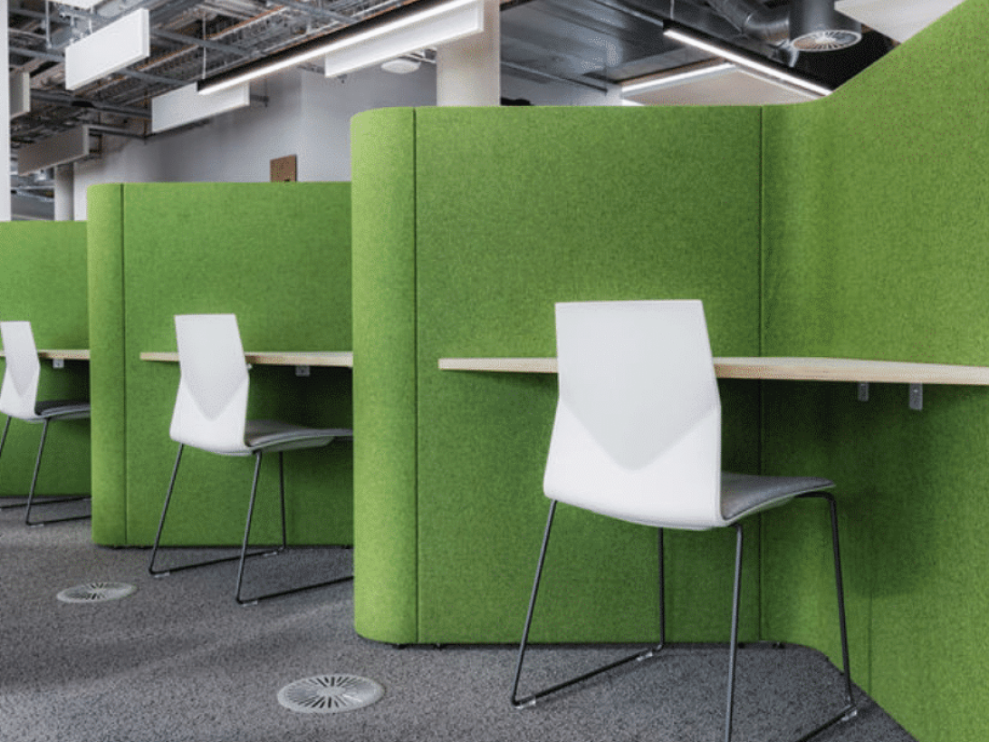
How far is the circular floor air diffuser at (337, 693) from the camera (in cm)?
211.3
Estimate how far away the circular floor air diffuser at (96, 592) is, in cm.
298.0
